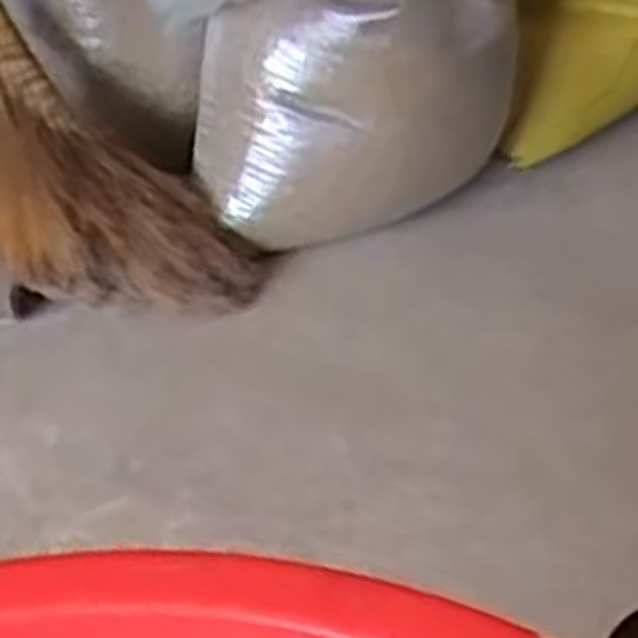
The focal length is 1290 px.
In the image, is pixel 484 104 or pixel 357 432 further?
pixel 484 104

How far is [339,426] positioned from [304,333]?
0.453 feet

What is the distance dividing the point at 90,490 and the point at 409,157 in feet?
1.822

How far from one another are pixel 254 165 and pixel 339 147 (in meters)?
0.099

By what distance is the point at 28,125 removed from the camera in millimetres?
1426

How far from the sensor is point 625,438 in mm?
1364

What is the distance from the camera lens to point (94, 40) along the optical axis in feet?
5.051

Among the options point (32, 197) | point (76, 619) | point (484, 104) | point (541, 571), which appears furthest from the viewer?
point (484, 104)

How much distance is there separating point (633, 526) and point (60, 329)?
1.987 feet

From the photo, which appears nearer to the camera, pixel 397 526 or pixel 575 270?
pixel 397 526

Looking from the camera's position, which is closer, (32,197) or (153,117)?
(32,197)

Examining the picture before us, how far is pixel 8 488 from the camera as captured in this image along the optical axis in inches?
49.02

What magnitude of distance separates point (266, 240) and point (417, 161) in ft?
0.656

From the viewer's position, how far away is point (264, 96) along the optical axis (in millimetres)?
1429

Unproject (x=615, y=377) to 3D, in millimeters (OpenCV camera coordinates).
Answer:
(312, 60, 1428)

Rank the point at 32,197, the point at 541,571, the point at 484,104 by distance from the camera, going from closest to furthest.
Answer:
1. the point at 541,571
2. the point at 32,197
3. the point at 484,104

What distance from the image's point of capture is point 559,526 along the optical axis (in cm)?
125.1

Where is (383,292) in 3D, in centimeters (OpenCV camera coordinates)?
(7.2, -3.1, 149.2)

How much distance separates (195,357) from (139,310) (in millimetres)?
81

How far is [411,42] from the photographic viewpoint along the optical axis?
1.395 metres

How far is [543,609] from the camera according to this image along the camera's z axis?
46.15 inches

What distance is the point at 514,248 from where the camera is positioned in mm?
1611

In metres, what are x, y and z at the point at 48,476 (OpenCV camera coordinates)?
(-0.266, 0.155, 1.259)
